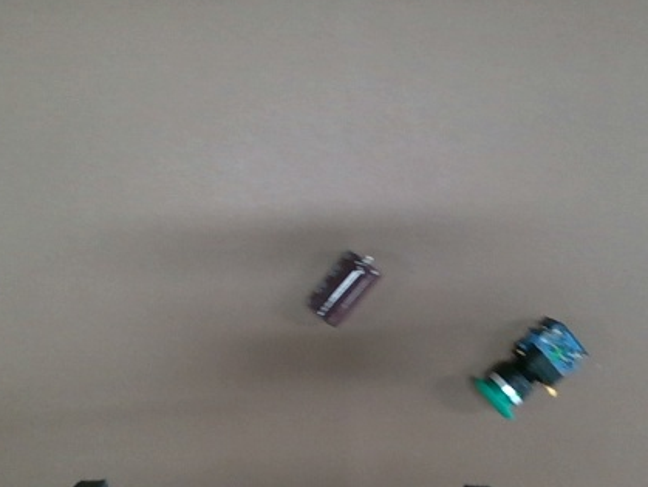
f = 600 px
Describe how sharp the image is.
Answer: The image is rather soft and blurry, so fine details and small print are hard to make out.
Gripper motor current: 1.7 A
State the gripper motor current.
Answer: 1.7 A
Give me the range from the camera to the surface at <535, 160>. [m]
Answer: 0.443 meters
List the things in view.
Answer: A dark cylindrical component that looks like a capacitor and a pushbutton with a green cap and a blue body lie on a plain greyish-brown surface, with dark tips at the bottom edge.
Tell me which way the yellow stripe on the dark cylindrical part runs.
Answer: The stripe on that part is white or silver rather than yellow, and it runs diagonally along its length.
